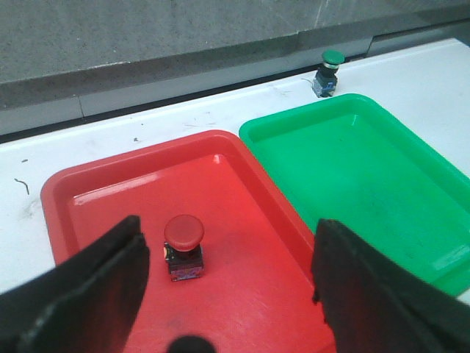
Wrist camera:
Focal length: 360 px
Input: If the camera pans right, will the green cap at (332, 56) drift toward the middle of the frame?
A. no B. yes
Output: B
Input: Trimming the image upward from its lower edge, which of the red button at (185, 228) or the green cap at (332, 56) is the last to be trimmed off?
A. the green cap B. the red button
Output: A
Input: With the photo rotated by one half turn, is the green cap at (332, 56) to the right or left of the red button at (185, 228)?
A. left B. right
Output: A
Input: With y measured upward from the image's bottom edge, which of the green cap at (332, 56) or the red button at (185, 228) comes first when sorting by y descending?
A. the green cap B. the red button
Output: A
